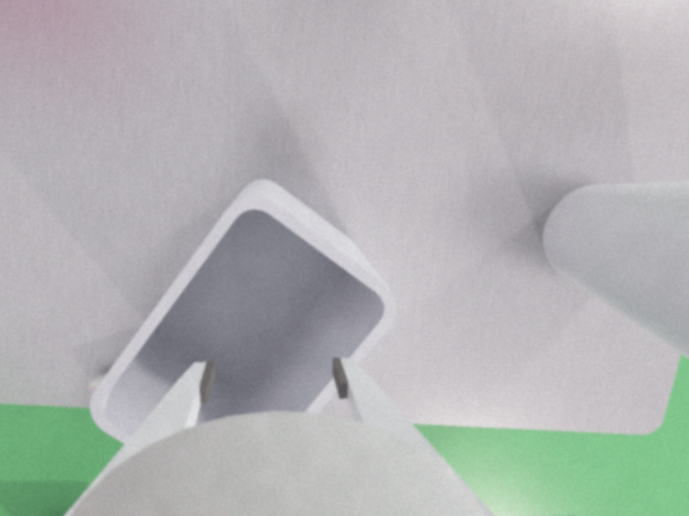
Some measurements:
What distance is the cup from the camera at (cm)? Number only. 18.5
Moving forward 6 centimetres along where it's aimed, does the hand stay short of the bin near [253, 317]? Yes.
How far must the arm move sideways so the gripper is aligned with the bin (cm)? left 1.1
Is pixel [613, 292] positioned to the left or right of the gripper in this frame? right
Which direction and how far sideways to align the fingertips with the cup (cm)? right 14.7
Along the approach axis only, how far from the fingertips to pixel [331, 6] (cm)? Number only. 12.6
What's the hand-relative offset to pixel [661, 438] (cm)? right 25.0; down 11.9; forward 12.3
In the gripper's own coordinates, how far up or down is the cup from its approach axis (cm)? up 2.2
